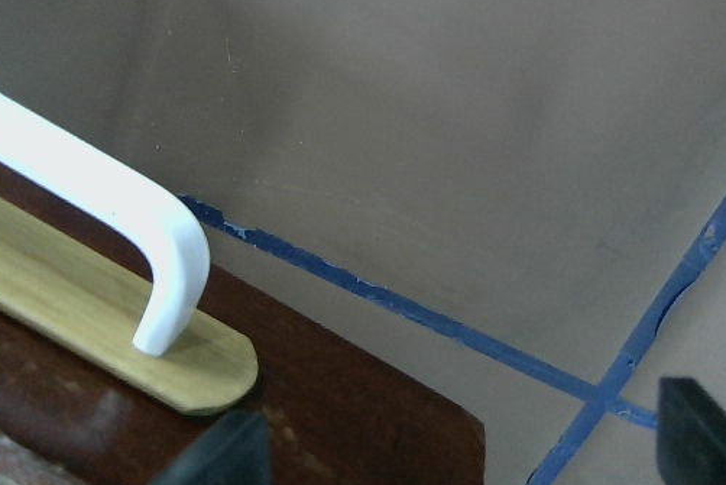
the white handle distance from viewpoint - 15 cm
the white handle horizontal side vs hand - left
